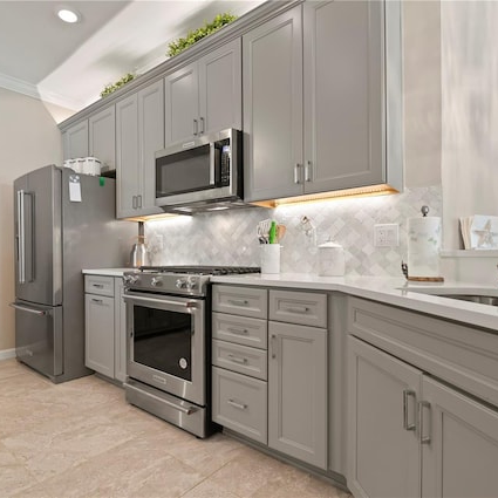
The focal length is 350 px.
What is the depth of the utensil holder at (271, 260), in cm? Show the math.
Edges: (270, 243), (270, 274)
True span ≈ 20.1 cm
Span in the image = 274 - 243 = 31 px
Depth = focal length × true span / span in the image = 350 × 20.1 / 31 = 226.9 cm
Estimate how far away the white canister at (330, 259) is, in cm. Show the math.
Edges: (331, 241), (331, 276)
True span ≈ 20.2 cm
Span in the image = 276 - 241 = 35 px
Depth = focal length × true span / span in the image = 350 × 20.2 / 35 = 202.0 cm
